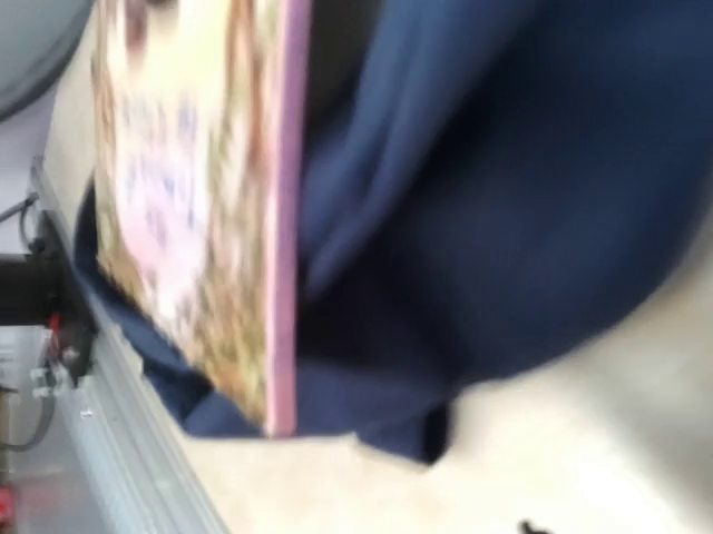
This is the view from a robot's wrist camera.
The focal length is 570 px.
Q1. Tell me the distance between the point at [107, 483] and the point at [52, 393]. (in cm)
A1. 15.8 cm

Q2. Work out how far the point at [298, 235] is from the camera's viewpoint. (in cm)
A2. 9.6 cm

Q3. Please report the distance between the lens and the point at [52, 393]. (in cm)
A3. 49.7 cm

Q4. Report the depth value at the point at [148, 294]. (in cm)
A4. 15.3 cm

